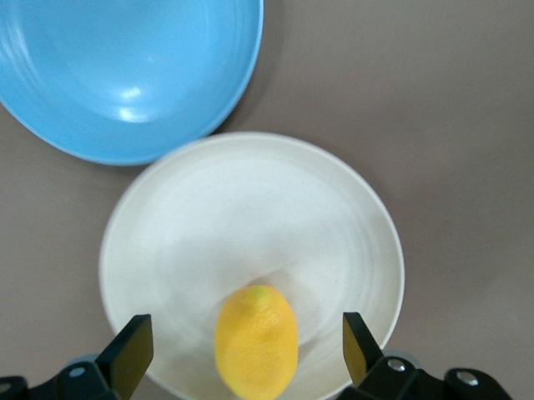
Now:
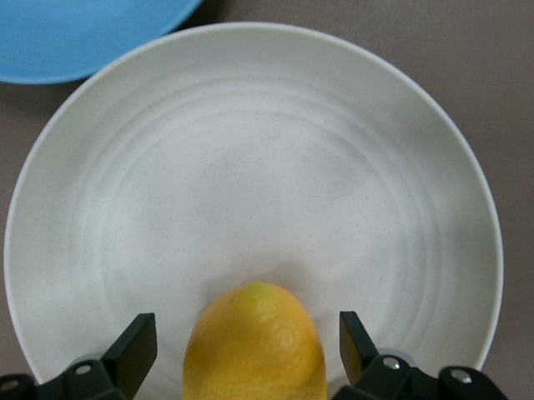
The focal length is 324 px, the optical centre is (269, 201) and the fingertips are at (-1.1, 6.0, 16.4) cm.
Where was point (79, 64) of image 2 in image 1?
[145, 154]
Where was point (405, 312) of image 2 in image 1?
[351, 301]
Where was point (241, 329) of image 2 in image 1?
[249, 313]
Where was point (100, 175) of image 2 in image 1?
[156, 215]
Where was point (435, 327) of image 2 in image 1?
[368, 311]
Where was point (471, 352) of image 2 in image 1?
[385, 326]
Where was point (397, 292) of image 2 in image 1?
[346, 289]
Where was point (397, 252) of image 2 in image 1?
[347, 264]
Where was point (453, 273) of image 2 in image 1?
[380, 279]
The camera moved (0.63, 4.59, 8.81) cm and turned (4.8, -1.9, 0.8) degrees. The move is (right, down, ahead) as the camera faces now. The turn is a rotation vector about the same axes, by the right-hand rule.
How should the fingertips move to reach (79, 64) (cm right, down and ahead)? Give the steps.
Same point in image 1: (145, 154)
Lens distortion: small
Corrected for the turn = (145, 154) rotated by (-4.8, 1.9, -0.8) degrees = (158, 183)
Disparity in y = 183 - 64 = 119 px
Pixels from centre = 183 - 201 = -18 px
Depth = (focal length * move down - pixels from centre * move ahead) / disparity = (324 * 4.59 - (-18) * 8.81) / 119 = (1487.16 - (-158.58)) / 119 = 1645.74 / 119 = 13.8 cm
Right of the camera = (x - centre x) * depth / focal length = (79 - 269) * 13.8 / 324 = -8.1 cm
Down from the camera = (y - centre y) * depth / focal length = (64 - 201) * 13.8 / 324 = -5.8 cm
Offset = (right, down, depth) - fingertips = (-8.1, -5.8, 13.8) - (-1.1, 6.0, 16.4) = (-7.0, -11.8, -2.6) cm
Is that point where the fingertips would close? no
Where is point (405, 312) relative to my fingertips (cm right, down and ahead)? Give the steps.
Same point in image 1: (351, 301)
Lens distortion: small
Corrected for the turn = (351, 301) rotated by (-4.8, 1.9, -0.8) degrees = (367, 331)
Disparity in x = 367 - 405 = -38 px
Pixels from centre = 367 - 269 = 98 px
Depth = (focal length * move right - pixels from centre * move ahead) / disparity = (324 * 0.63 - 98 * 8.81) / (-38) = (204.12 - 863.38) / (-38) = -659.26 / (-38) = 17.3 cm
Right of the camera ≈ 7.4 cm
Down from the camera ≈ 6.0 cm
Offset = (right, down, depth) - fingertips = (7.4, 6.0, 17.3) - (-1.1, 6.0, 16.4) = (8.5, 0.0, 0.9) cm
Is that point where the fingertips would close? no
